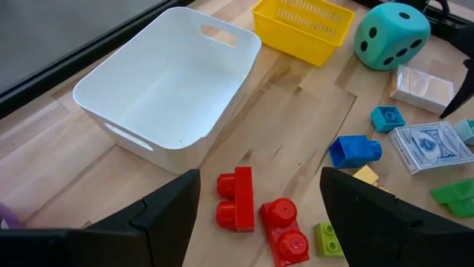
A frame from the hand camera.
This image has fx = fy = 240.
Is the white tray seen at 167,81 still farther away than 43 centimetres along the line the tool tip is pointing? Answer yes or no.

no

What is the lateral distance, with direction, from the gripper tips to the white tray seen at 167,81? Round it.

Just about 12 centimetres left.

